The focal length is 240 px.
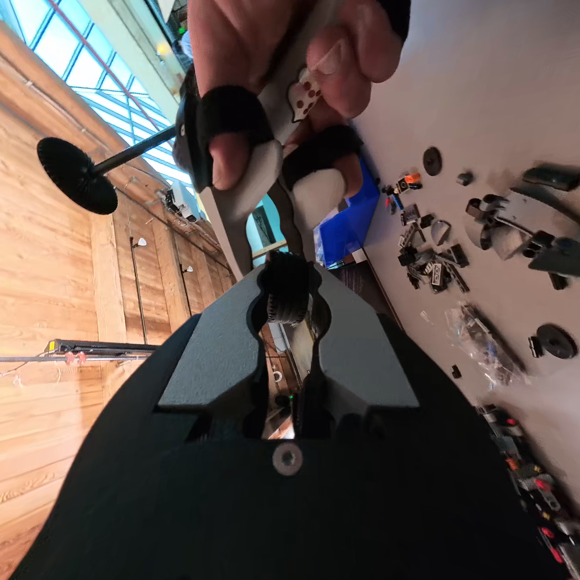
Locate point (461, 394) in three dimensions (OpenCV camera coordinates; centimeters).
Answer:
(4.6, 2.8, 6.5)

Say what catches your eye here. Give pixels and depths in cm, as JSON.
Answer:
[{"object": "tyre", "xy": [286, 295], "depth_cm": 13.3}]

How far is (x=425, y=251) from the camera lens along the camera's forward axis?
28.5cm

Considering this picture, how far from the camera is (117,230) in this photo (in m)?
3.714

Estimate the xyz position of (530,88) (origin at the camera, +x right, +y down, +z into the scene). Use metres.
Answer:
(0.122, -0.102, 0.123)

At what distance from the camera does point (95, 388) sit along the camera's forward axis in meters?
2.520

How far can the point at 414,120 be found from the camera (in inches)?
8.74

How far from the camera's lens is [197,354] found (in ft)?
0.253

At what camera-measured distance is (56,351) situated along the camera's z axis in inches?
75.69

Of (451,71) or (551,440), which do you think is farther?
(551,440)

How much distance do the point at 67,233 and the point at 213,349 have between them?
3930 millimetres

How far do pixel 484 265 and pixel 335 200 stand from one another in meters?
0.147

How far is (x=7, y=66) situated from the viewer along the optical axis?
8.541 ft

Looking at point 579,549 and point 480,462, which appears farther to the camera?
point 579,549

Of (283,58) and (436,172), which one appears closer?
(283,58)

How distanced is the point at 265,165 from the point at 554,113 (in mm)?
142

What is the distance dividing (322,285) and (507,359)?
0.212 meters

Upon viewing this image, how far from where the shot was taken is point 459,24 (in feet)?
0.479
